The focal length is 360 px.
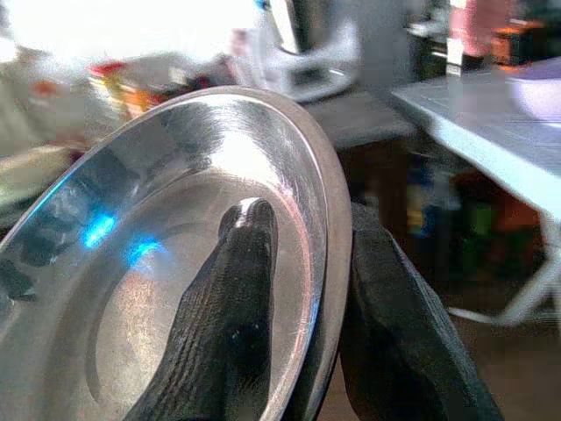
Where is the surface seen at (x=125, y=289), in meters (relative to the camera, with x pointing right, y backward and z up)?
(-0.072, -0.165, -0.040)

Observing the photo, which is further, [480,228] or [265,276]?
[480,228]

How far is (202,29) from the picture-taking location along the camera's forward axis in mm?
1065

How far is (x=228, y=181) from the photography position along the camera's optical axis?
16.4 centimetres

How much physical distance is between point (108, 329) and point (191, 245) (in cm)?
5.0

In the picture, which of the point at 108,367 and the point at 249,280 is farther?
the point at 108,367

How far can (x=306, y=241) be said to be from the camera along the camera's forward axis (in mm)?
114

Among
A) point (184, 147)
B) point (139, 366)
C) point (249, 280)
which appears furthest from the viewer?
point (184, 147)

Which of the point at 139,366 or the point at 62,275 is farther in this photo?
the point at 62,275

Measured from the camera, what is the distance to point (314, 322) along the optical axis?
65mm

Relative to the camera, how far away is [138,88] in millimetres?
1017

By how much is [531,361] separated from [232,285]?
1.056m

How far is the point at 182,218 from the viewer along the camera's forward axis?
171 millimetres

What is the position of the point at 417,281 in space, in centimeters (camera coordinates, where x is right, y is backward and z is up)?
(2.5, -6.5, -1.4)

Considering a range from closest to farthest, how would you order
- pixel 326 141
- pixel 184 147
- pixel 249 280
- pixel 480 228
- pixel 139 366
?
pixel 249 280, pixel 326 141, pixel 139 366, pixel 184 147, pixel 480 228

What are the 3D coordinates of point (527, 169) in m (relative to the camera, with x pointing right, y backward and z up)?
(0.252, -0.356, 0.035)

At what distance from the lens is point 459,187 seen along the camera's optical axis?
898 mm

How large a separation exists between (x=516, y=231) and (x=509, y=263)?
9.7 cm

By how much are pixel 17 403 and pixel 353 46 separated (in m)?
0.918

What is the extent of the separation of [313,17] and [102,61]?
692 mm

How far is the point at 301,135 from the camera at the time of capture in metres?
0.106

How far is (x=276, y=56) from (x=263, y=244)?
0.930 meters

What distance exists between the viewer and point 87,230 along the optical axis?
0.179m
